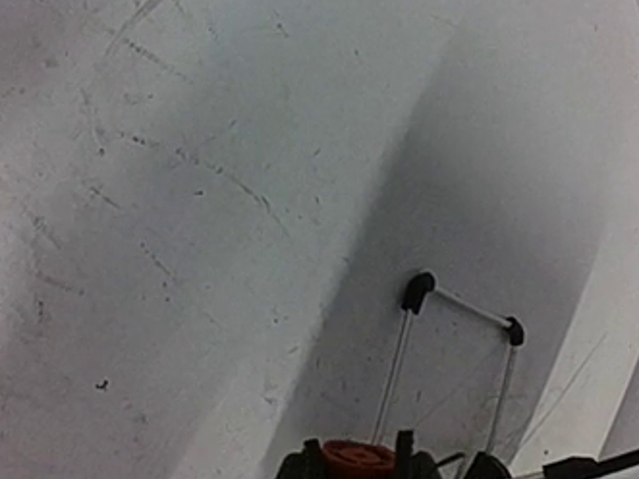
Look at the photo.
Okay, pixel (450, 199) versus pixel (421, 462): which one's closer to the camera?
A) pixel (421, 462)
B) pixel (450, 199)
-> A
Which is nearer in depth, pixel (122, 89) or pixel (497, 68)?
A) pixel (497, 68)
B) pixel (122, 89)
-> B
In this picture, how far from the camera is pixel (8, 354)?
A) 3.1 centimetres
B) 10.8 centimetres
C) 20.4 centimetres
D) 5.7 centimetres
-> C
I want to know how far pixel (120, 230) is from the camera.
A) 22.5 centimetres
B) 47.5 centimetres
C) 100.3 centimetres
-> A
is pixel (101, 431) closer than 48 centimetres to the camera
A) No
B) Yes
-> B
